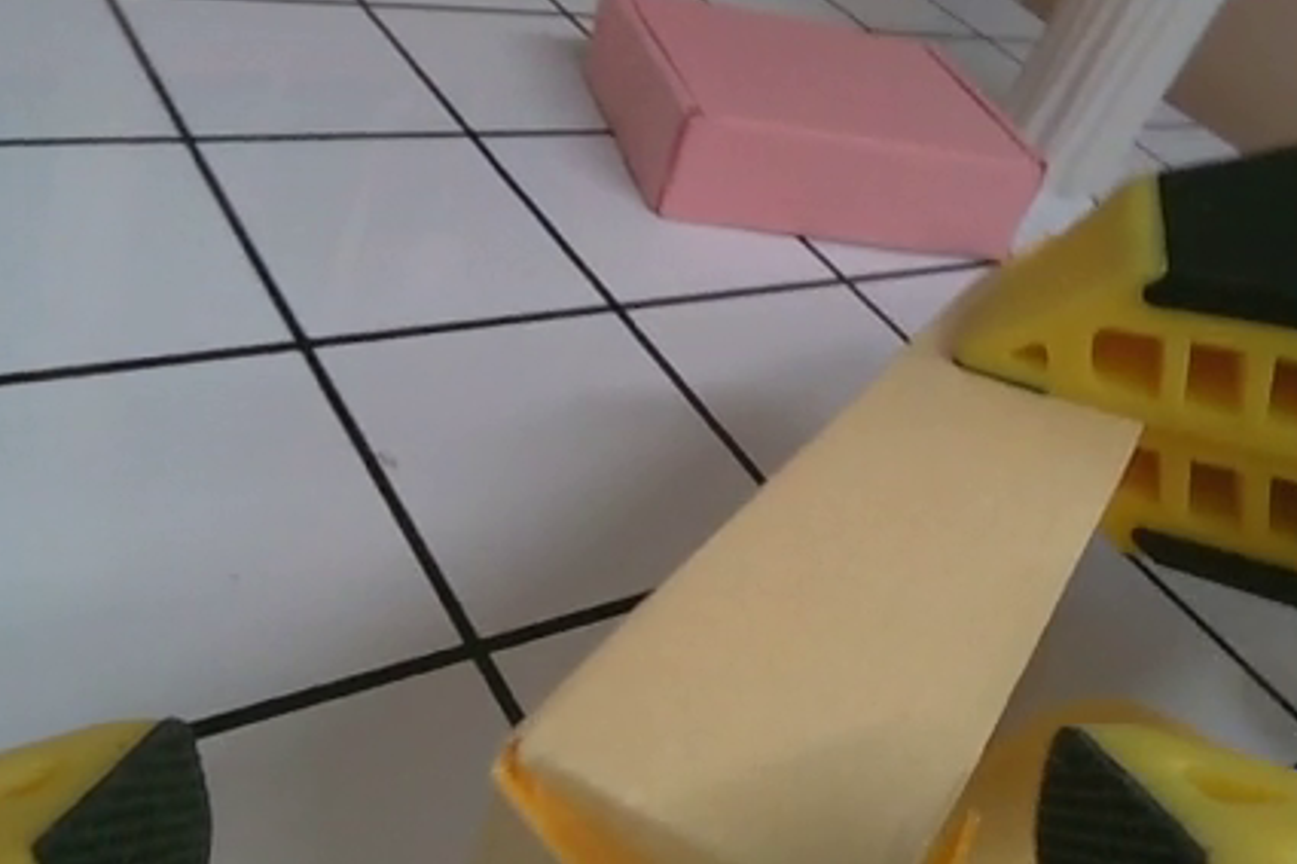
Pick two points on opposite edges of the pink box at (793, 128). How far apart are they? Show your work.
Physical size: about 17.3 cm
Edge pixels: (593, 92), (1043, 174)
Apparent size = sqrt((1043 - 593)^2 + (174 - 92)^2) = 457 px
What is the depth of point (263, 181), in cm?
36.3
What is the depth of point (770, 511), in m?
0.152
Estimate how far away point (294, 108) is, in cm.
40.4
